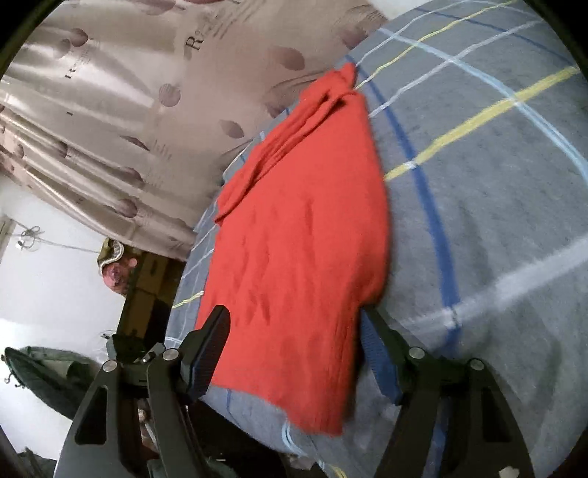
From the viewpoint of this photo, the surface at (414, 199) is 4.9in away.
The surface at (325, 324) and the surface at (256, 246) differ in depth, and the closer of them is the surface at (325, 324).
In this image, the depth of the surface at (137, 276) is roughly 42.0in.
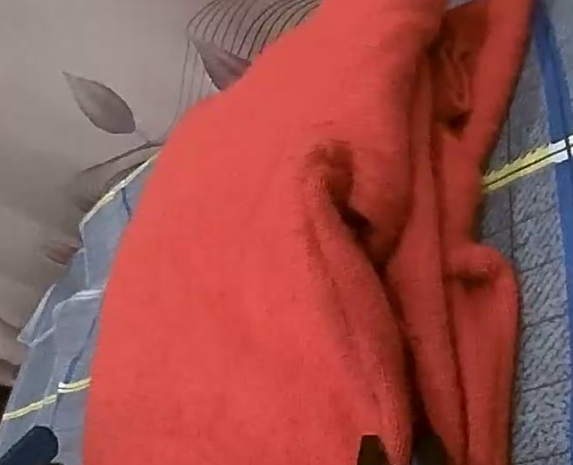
From the viewpoint of this photo, the surface at (206, 11) is 15.1in away.
The surface at (167, 344) and the surface at (489, 153) differ in depth, and the closer of them is the surface at (489, 153).
In this image, the depth of the surface at (496, 66) is roughly 7.2in.
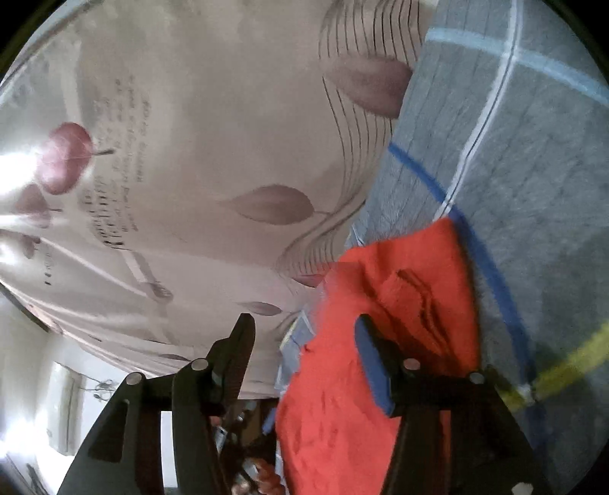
From the viewpoint of this photo, the surface at (158, 171) is 7.2in away.
The surface at (291, 135) and the surface at (253, 194) differ in depth, and the closer of them is the surface at (291, 135).
In this image, the depth of the surface at (424, 384) is roughly 2.6in.
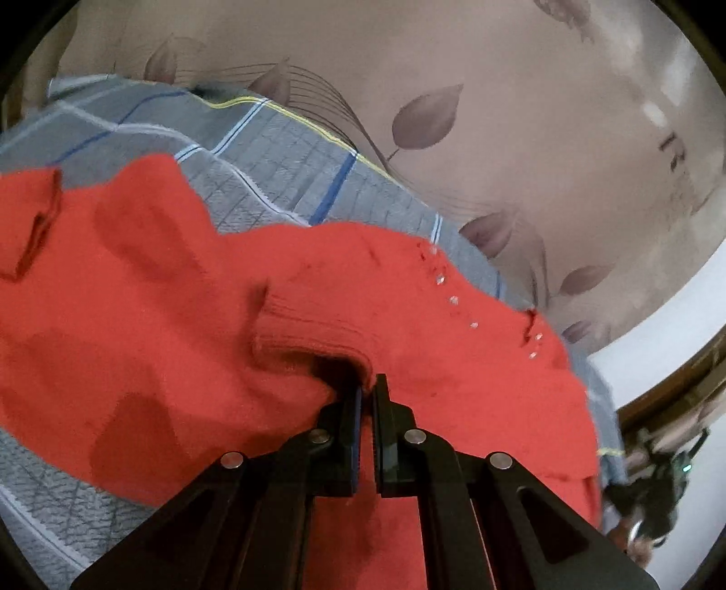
From the viewpoint of this photo, the surface at (328, 200) is 8.8in away.
The surface at (552, 455) and the surface at (331, 351) differ in depth, and the closer of them is the surface at (331, 351).
In this image, the depth of the surface at (464, 395) is roughly 7.4in.
